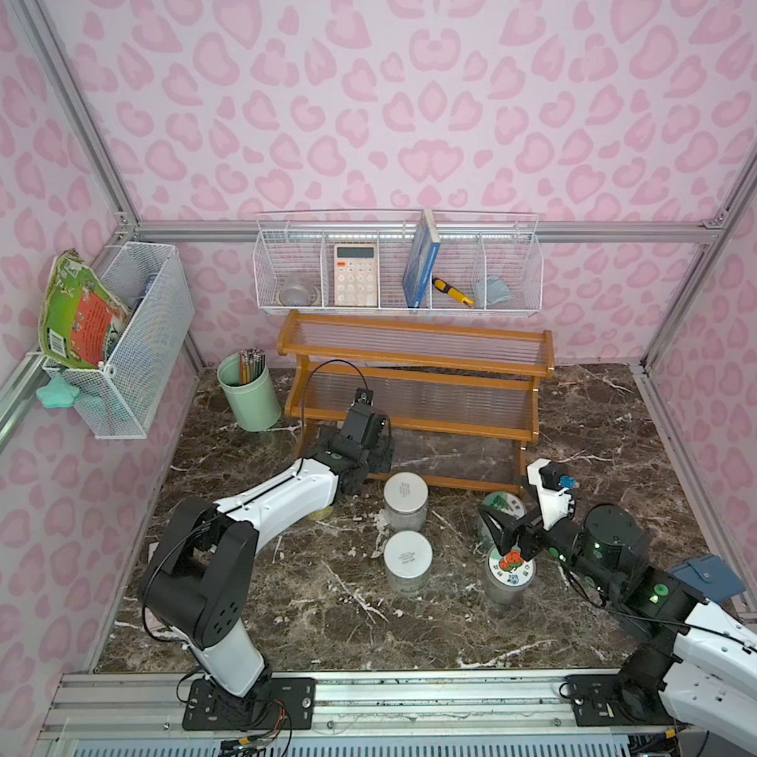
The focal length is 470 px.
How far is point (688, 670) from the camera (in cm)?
63.1
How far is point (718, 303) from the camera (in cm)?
101.9
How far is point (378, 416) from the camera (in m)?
0.733
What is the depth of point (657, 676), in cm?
64.9
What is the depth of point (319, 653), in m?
0.800
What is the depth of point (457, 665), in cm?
78.6
